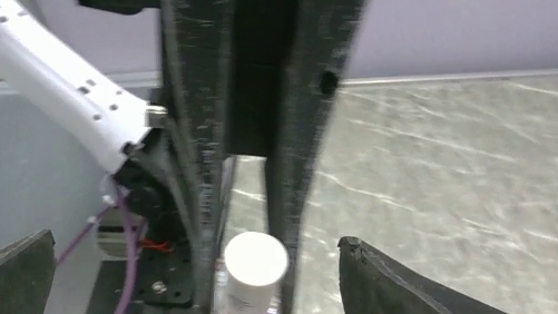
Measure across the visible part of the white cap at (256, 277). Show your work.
Real span ≈ 1.4 cm
Opposite edges: (228, 277), (282, 277)
Span in the image = 282 − 228 = 54 px
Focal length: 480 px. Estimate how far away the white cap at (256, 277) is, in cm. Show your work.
Distance from the camera = focal length × real span ÷ span in the image = 480 × 1.4 ÷ 54 = 12.4 cm
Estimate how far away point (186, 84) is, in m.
0.157
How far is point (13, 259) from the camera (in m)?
0.120
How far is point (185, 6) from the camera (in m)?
0.149
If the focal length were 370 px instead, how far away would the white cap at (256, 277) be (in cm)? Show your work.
Distance from the camera = focal length × real span ÷ span in the image = 370 × 1.4 ÷ 54 = 9.6 cm
